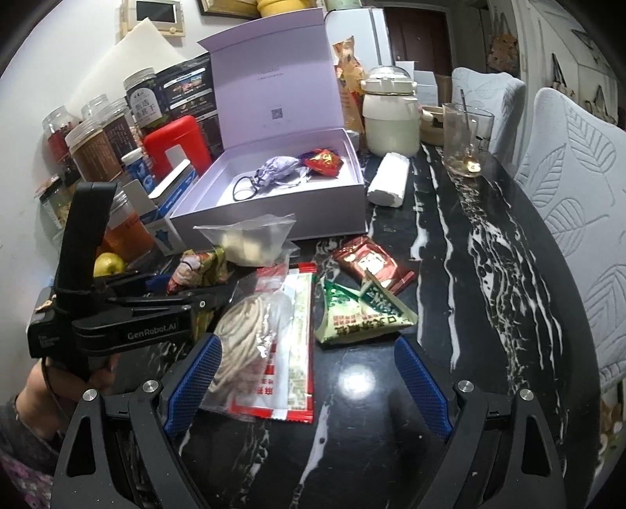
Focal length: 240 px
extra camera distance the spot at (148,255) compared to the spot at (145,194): 7.2 centimeters
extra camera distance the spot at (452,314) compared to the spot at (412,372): 7.6 centimeters
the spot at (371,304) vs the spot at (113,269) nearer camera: the spot at (371,304)
